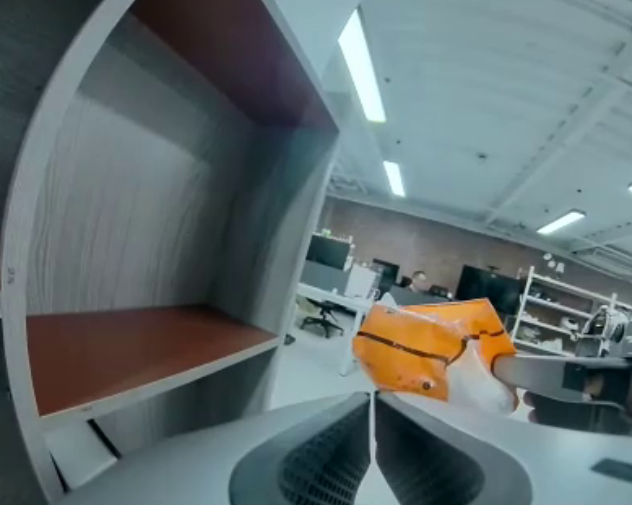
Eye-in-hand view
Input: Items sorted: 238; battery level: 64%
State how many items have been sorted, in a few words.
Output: 238 items
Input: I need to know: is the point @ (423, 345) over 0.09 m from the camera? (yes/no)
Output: yes
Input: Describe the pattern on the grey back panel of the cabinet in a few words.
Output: Streaky wood grain
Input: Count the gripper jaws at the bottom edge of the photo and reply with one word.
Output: Two
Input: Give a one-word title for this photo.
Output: Workspace
